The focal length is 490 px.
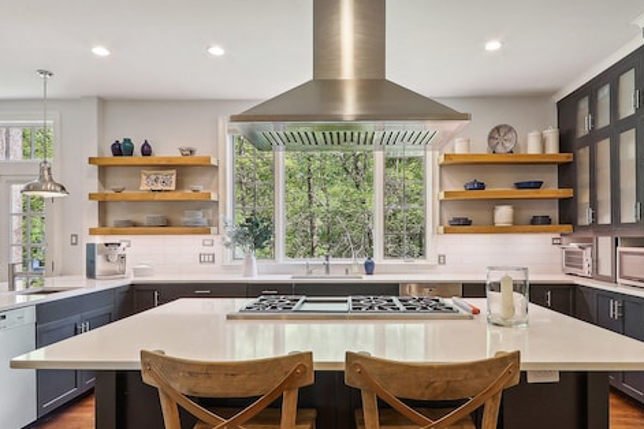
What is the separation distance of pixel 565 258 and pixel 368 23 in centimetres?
357

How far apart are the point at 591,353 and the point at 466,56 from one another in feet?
9.63

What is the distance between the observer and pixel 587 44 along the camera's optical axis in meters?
3.65

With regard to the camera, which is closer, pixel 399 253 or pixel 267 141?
pixel 267 141

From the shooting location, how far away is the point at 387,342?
1.74 metres

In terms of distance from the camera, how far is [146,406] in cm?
179

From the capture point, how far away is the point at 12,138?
17.5 ft

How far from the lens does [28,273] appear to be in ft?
17.0

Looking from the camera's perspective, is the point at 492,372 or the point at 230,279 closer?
the point at 492,372

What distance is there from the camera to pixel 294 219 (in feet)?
17.1

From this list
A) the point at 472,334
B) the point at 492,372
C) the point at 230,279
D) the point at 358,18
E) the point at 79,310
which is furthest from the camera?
the point at 230,279

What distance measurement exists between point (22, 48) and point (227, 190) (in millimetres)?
2094

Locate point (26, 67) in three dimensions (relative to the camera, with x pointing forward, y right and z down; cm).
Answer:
(426, -246, -122)

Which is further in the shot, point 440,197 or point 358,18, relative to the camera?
point 440,197

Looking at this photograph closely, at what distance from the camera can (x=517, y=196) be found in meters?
4.73

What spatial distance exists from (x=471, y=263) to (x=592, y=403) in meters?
3.43

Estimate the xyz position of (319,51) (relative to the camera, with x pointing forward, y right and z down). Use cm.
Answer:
(238, -1, -78)

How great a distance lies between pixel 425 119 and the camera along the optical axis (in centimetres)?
216

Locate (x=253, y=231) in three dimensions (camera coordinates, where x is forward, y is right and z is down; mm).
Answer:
(4910, -672, 174)

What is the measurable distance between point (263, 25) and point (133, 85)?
6.36 ft

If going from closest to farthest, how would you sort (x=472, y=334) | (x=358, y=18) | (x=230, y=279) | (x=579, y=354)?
(x=579, y=354) → (x=472, y=334) → (x=358, y=18) → (x=230, y=279)

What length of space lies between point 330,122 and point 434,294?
264 cm

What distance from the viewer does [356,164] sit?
518 centimetres
